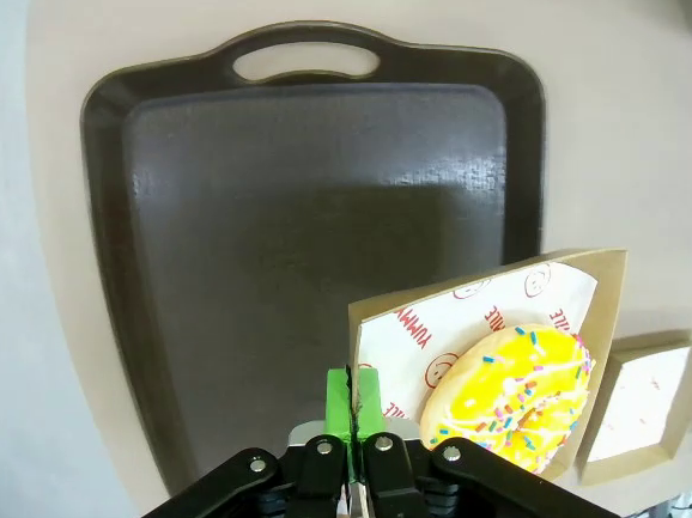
* **distance camera to point (182, 203) (inches):** 10.7
* **range to point (641, 197) (inches):** 11.0
* **more distant of point (651, 36) / the yellow-glazed donut at pixel (520, 392):** point (651, 36)
